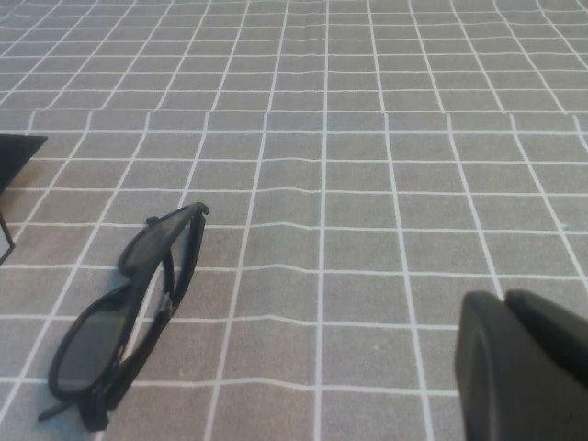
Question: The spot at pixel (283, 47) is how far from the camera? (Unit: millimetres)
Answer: 579 millimetres

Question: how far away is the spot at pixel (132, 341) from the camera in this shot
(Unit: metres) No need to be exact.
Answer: 0.29 metres

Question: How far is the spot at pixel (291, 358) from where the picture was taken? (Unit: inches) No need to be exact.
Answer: 11 inches

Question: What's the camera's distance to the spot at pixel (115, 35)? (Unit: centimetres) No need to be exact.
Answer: 61 centimetres

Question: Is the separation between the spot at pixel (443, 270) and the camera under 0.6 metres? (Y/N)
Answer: Y

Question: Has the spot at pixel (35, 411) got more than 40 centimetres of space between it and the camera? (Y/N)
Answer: N

